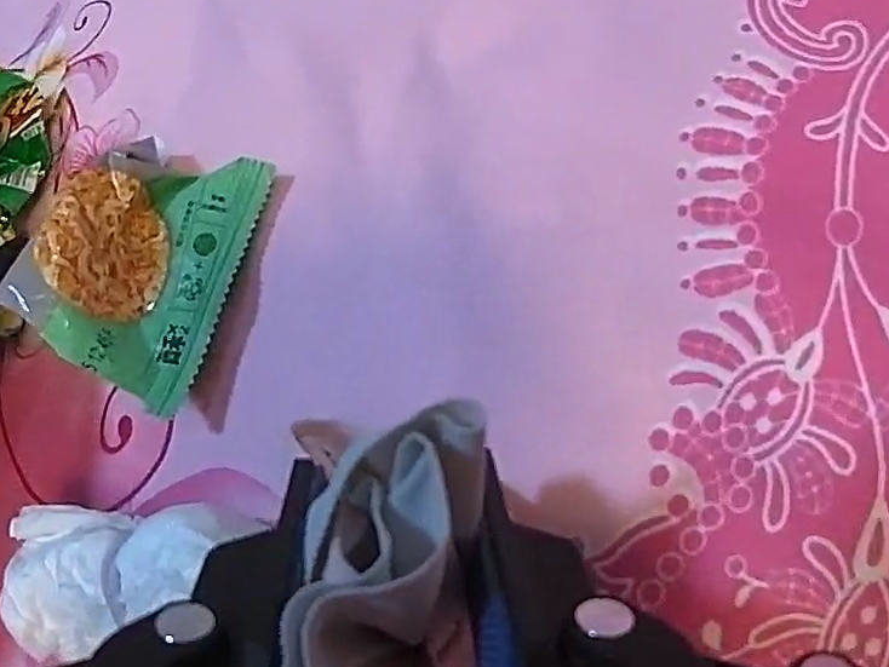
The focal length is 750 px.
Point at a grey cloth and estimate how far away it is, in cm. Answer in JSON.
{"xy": [376, 613], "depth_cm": 9.1}
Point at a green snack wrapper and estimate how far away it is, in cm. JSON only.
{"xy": [147, 355], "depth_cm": 19.4}
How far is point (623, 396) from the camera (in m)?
0.140
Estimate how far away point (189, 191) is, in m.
0.214
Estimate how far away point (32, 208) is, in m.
0.271
